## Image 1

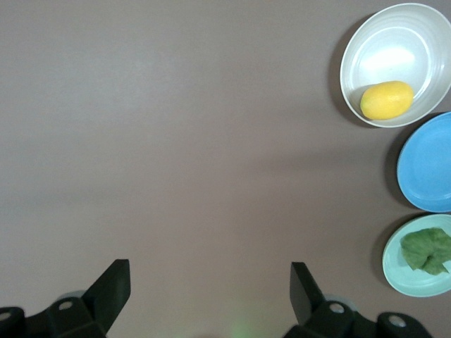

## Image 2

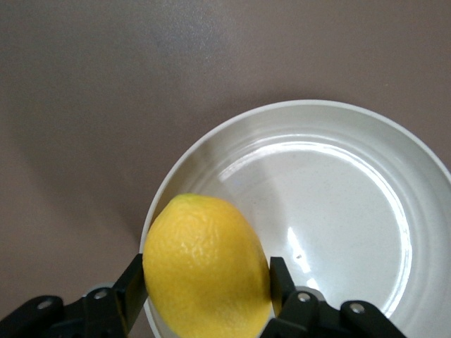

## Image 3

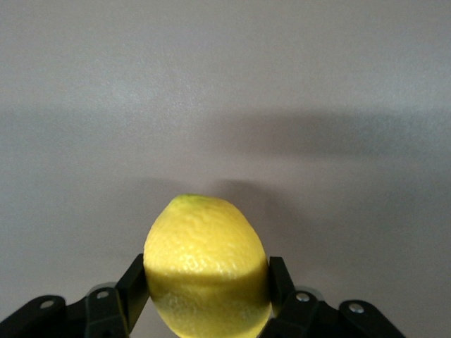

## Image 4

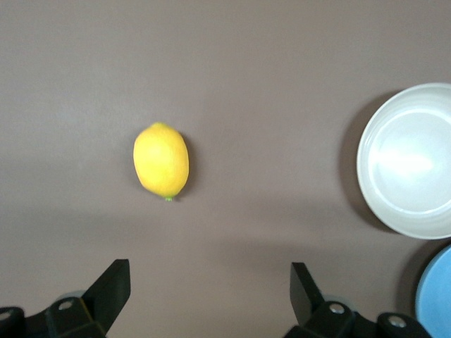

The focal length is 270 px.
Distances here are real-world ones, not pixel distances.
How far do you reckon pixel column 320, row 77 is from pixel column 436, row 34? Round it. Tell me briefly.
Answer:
Somewhere around 17 cm.
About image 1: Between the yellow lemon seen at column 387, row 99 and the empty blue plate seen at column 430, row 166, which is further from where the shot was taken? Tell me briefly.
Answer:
The empty blue plate is further.
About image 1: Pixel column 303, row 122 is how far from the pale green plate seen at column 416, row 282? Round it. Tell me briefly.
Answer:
Close to 44 cm.
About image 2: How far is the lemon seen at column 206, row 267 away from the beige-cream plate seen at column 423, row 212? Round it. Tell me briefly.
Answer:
Roughly 14 cm.
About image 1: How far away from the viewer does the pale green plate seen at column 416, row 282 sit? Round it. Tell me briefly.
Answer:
Roughly 60 cm from the viewpoint.
